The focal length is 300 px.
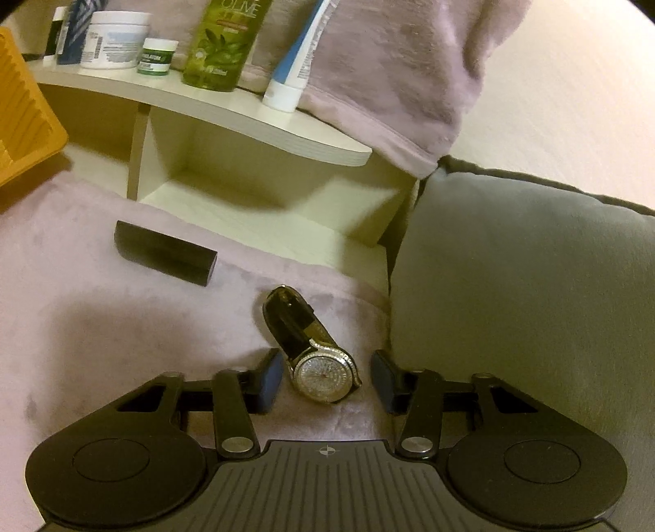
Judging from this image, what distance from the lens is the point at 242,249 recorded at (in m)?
0.22

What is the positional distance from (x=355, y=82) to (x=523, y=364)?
232 millimetres

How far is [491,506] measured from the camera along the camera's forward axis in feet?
0.12

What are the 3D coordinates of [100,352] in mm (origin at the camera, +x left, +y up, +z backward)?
(115, -36, -121)

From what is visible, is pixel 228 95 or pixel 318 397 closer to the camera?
pixel 318 397

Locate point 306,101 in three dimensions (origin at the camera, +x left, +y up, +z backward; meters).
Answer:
(0.017, 0.147, -0.220)

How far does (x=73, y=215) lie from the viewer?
16.6cm

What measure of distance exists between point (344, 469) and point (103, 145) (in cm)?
37.8

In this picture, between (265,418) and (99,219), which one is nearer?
(265,418)

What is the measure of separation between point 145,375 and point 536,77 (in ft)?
1.34

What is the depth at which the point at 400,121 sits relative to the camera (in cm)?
22.6

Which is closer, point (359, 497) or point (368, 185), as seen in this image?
point (359, 497)

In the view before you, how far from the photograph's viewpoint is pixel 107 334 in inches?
5.10

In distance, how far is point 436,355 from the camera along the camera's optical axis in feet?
0.50

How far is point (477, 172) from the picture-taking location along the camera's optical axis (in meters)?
0.21

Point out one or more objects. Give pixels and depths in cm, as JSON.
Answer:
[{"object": "black oblong case", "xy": [163, 252], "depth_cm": 17.1}, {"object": "grey cushion", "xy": [523, 286], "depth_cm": 12.1}, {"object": "jewelled watch", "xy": [323, 373], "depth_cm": 15.1}, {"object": "lilac towel", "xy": [102, 319], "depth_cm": 13.3}]

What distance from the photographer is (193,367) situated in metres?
0.14

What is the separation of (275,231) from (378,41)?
191 mm
